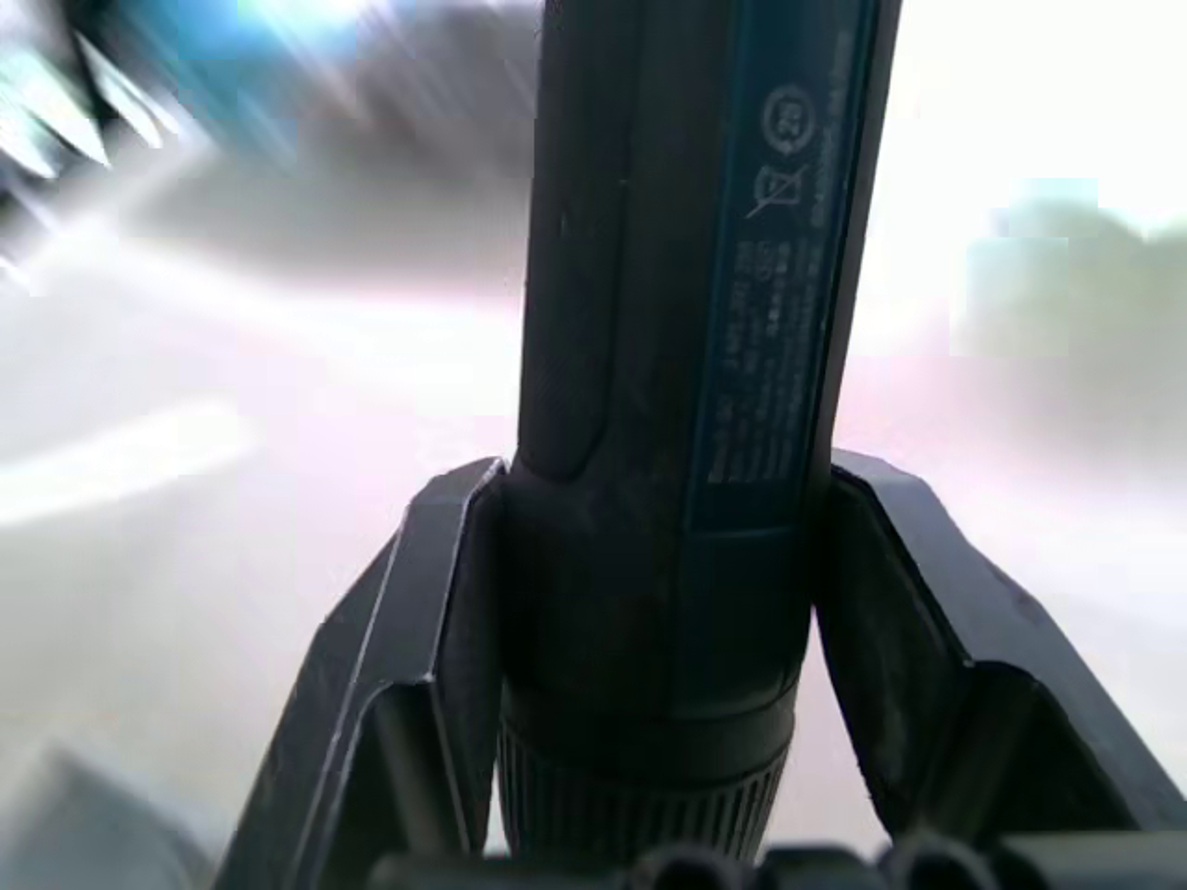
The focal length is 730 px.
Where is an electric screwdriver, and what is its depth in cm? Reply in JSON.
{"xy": [707, 128], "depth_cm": 6.0}
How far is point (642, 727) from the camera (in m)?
0.078
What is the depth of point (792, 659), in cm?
8.1
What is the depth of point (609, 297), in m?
0.067
